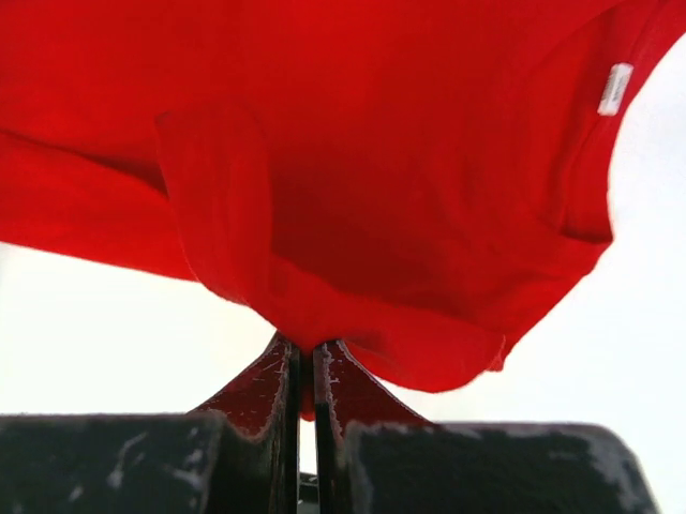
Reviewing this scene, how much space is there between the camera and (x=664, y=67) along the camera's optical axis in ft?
0.95

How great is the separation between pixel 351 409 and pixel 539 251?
0.883 ft

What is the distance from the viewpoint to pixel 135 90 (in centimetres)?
28.1

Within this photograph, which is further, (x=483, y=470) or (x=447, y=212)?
(x=447, y=212)

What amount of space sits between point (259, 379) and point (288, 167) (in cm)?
22.1

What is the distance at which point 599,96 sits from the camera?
0.29 meters

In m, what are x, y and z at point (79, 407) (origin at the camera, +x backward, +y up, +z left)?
(-0.340, -0.115, 0.201)

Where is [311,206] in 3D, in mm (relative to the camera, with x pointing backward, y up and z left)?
(-302, 33, 21)

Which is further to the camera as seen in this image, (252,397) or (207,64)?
(207,64)

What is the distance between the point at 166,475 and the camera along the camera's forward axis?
3.1cm

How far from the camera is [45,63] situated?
274mm

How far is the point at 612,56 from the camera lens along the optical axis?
284mm

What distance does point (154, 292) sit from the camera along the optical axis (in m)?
0.32

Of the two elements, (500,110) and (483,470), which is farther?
(500,110)

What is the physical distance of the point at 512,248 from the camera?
1.022ft

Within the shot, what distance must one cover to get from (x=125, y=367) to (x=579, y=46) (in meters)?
0.37

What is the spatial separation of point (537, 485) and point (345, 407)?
0.159ft

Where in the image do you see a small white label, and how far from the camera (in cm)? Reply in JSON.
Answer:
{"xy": [614, 88], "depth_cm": 27.6}
